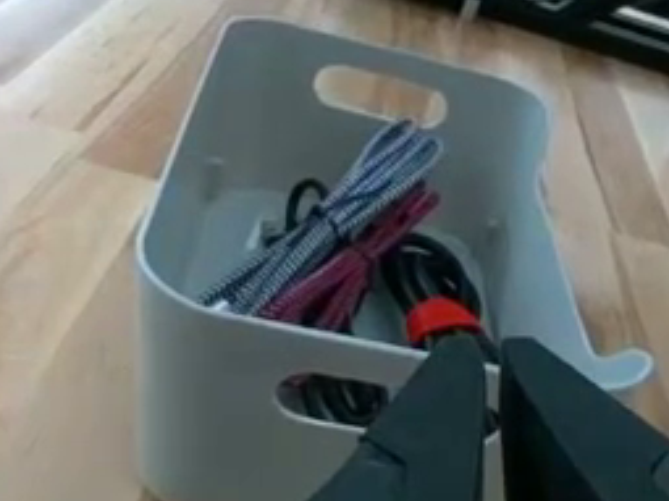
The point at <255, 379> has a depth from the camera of 21.6cm.
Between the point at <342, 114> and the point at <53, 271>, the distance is 13.7cm.
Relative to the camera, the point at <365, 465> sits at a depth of 7.2cm.
